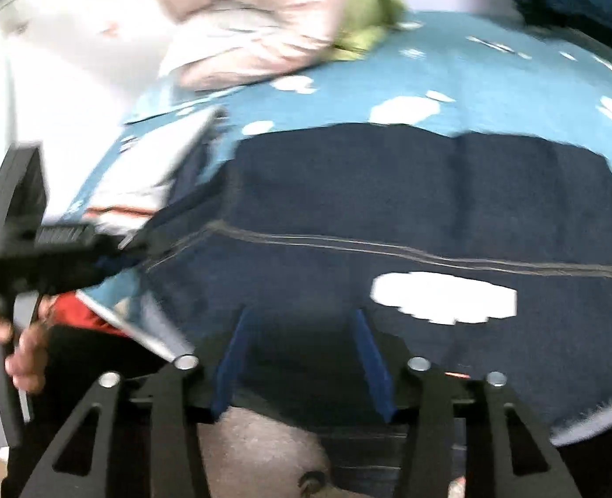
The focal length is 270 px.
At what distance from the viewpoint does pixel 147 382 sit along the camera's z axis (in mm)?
66

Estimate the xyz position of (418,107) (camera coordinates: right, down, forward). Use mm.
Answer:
(170, -211, 341)

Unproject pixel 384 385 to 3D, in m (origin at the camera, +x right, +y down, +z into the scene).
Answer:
(0.024, 0.042, 0.074)

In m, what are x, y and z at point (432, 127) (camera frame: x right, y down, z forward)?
(0.170, -0.162, 0.310)

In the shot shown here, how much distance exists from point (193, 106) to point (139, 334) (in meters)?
0.609

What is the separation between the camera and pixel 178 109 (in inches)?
25.44

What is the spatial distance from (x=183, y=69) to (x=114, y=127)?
371 mm

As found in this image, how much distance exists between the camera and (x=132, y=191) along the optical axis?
348 millimetres

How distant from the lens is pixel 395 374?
7.6cm

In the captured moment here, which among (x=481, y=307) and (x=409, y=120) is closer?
(x=481, y=307)

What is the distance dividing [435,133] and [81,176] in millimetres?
921

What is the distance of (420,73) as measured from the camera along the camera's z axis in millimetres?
399

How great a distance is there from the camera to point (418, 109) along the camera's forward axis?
340 mm

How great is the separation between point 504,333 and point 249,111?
0.539 m

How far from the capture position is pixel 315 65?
1.750 ft

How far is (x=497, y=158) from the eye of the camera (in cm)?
23.8

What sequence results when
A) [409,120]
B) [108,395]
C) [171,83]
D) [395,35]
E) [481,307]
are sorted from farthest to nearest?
1. [171,83]
2. [395,35]
3. [409,120]
4. [481,307]
5. [108,395]

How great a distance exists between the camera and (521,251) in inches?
7.40

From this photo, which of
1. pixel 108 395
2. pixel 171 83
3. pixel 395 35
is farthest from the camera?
pixel 171 83

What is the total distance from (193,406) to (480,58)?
0.699 m

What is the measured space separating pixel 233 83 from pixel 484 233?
62.3 centimetres

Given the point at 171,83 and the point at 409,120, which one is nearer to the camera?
the point at 409,120

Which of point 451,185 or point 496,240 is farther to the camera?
point 451,185
